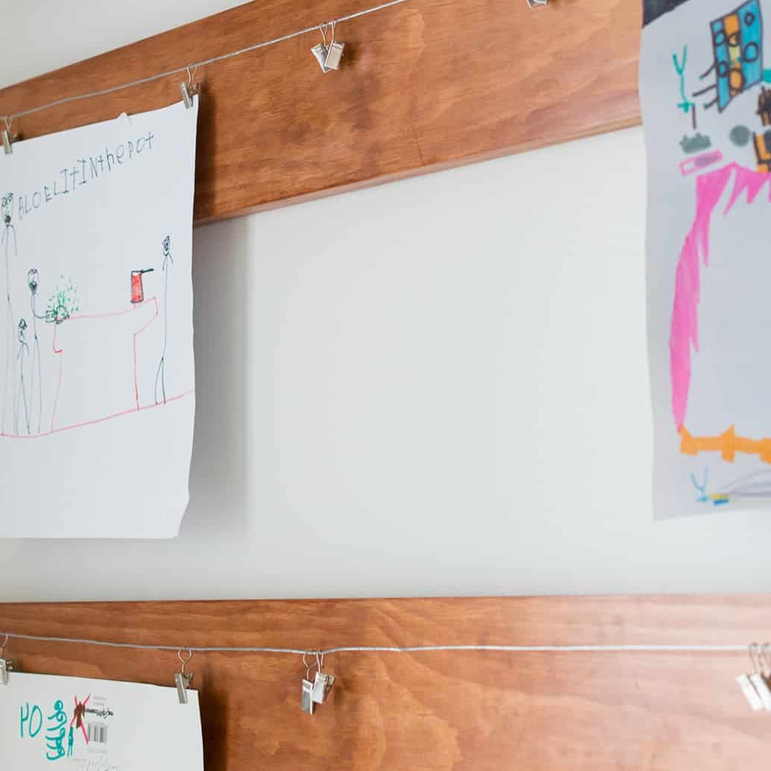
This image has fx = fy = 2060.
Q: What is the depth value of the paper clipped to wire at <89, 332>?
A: 54.0 in
